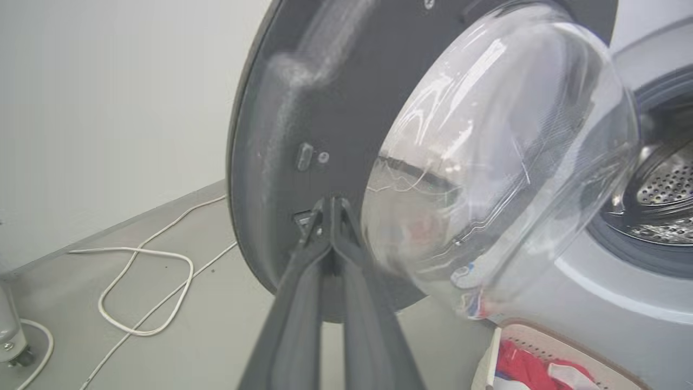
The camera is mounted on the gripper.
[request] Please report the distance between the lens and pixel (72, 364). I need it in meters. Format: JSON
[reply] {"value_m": 0.505}
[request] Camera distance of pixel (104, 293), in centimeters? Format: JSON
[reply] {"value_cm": 64.5}
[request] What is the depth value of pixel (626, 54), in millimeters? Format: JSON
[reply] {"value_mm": 343}
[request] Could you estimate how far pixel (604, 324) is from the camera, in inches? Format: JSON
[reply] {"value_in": 19.0}
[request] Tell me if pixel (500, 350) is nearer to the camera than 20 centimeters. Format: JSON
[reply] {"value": false}
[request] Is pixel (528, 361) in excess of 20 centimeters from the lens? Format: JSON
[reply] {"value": true}
